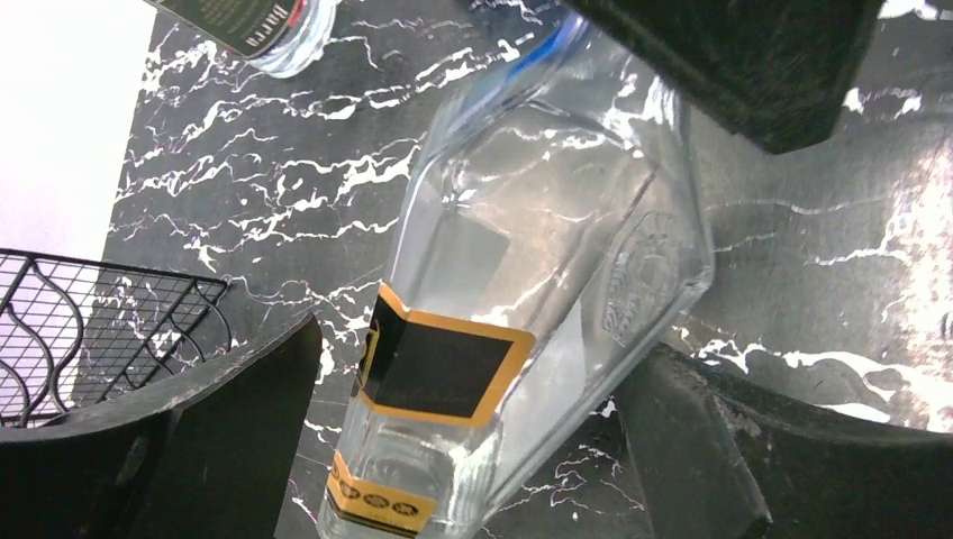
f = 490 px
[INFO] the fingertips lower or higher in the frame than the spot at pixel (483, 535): Higher.
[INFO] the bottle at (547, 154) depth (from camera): 9.4cm.
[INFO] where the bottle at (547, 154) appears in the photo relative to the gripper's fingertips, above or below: Above.
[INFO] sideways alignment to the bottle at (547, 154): Right 1.8cm.
